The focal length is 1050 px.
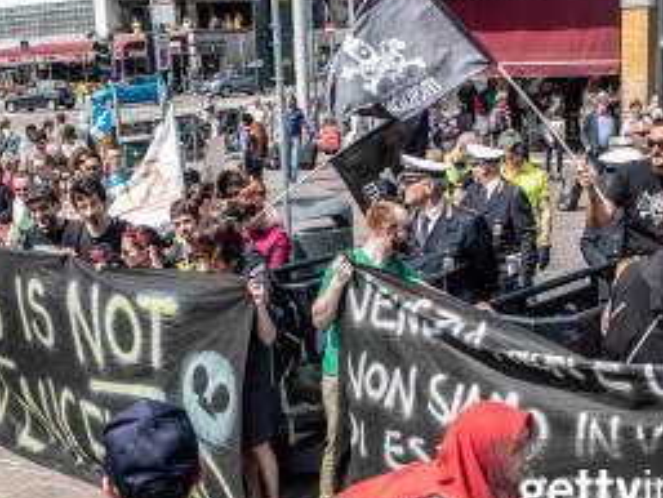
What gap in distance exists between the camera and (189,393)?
20.0ft

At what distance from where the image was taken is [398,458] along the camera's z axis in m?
5.42

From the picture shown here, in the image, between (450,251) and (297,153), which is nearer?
(450,251)

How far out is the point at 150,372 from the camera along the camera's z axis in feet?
20.7

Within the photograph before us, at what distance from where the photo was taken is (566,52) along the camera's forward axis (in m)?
25.7

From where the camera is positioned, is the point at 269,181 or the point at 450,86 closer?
the point at 450,86

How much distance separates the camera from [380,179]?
6.92 m

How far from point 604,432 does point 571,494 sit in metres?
0.35

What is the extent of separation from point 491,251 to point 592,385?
8.19 ft

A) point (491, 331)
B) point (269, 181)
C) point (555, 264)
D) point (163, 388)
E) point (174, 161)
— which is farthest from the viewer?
point (269, 181)

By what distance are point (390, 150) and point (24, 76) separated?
2543 inches

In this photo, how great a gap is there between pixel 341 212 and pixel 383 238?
527 cm

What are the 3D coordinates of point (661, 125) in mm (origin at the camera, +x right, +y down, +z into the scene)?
(2054, -763, 6604)

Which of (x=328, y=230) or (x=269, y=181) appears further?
(x=269, y=181)

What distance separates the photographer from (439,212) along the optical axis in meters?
7.38

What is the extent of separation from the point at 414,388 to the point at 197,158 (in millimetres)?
17866

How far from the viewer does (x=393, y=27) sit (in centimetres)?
657

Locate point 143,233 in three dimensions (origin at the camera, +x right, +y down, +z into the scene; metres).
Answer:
(-1.29, -0.10, 7.28)

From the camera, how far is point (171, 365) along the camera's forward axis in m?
6.18

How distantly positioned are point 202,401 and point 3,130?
16160 millimetres

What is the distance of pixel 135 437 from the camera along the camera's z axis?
7.90 feet

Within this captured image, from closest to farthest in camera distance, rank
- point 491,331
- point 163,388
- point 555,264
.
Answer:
point 491,331 → point 163,388 → point 555,264

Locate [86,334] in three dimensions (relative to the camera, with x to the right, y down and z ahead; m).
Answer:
(-1.56, 0.55, 6.69)
